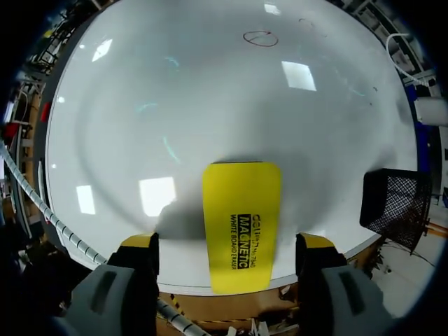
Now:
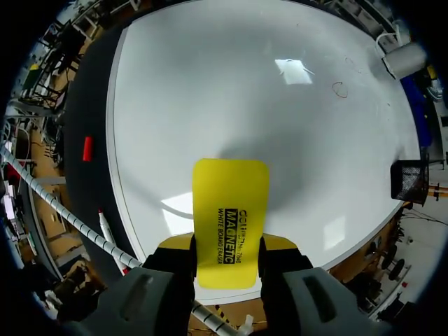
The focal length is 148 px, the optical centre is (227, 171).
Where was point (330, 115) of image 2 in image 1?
[215, 63]
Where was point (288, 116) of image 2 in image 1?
[145, 71]
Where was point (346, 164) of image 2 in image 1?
[230, 136]
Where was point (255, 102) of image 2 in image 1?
[123, 65]
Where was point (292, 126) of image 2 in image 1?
[144, 81]
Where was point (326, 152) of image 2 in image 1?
[183, 111]
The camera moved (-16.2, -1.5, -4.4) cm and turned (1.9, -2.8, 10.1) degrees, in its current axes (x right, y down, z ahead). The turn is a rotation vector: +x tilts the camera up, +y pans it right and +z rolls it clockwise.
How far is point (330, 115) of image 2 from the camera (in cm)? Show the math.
Same point in image 1: (215, 63)
Lens distortion: too large to triangulate
Estimated depth: about 15.5 cm
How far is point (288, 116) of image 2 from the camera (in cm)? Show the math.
Same point in image 1: (145, 71)
Lens distortion: too large to triangulate
Estimated depth: about 15.4 cm
